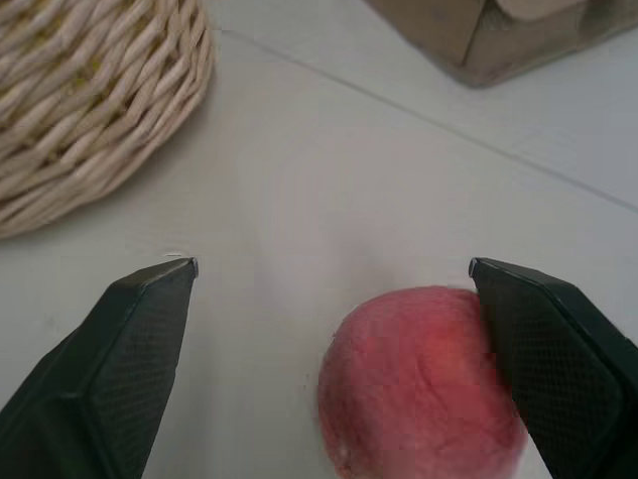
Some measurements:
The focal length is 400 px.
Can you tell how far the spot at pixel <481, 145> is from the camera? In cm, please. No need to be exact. 20 centimeters
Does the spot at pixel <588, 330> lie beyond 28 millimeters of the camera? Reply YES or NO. YES
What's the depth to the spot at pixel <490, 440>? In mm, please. 80 millimeters
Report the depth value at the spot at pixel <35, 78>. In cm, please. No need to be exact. 12 centimeters
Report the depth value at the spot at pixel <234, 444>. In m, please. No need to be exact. 0.12 meters
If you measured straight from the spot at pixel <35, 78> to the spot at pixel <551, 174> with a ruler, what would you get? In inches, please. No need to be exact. 8 inches
